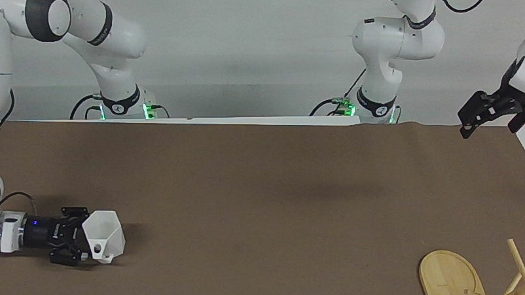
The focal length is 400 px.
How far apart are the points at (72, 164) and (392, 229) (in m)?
0.889
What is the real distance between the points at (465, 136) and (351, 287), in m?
0.413
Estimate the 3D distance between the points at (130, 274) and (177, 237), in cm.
14.4
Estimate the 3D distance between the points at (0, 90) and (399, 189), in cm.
96.8
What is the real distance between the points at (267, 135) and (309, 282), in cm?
48.8
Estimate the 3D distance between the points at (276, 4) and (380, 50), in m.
0.619
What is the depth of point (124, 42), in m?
1.074
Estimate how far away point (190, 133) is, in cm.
122.2
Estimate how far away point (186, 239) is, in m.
1.008
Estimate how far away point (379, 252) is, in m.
0.993
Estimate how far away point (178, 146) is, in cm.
119.2
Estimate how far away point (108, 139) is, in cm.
120.2
